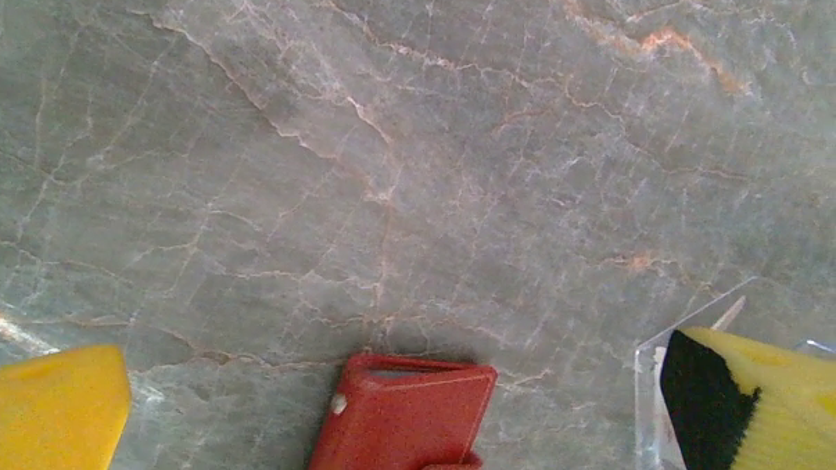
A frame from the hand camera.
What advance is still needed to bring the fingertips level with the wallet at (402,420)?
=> Approximately 8.2 centimeters
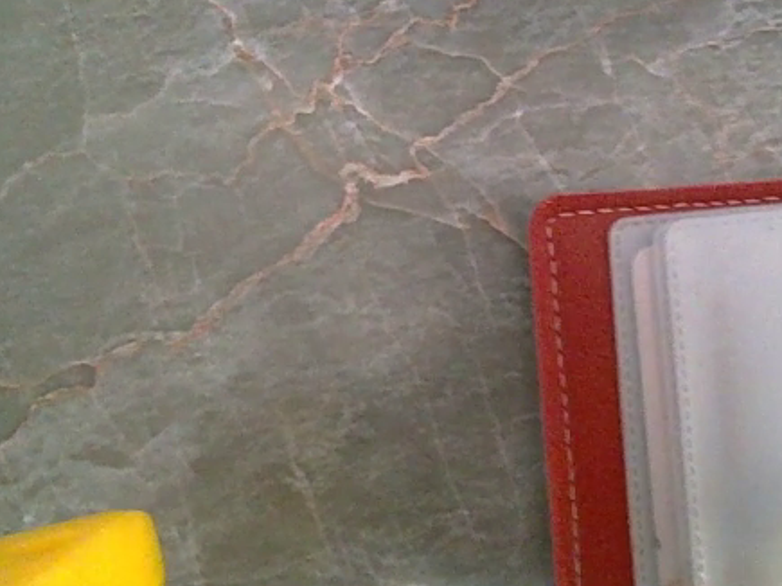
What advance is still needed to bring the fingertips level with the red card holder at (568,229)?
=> Approximately 3.6 centimeters
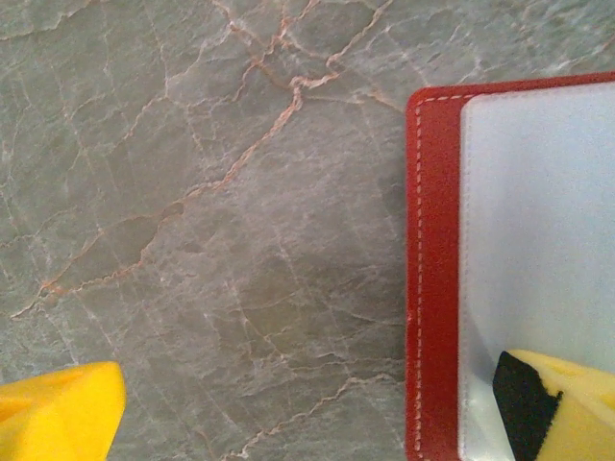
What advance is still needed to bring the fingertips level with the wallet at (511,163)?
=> Approximately 2.3 centimeters
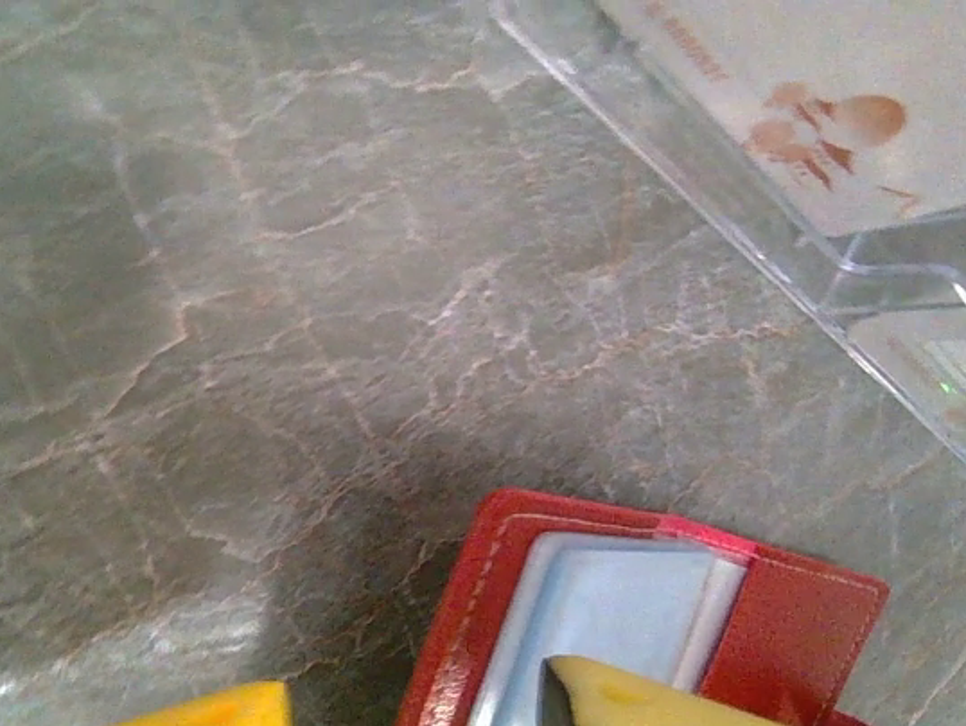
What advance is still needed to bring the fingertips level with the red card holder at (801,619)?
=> Approximately 7.0 centimeters
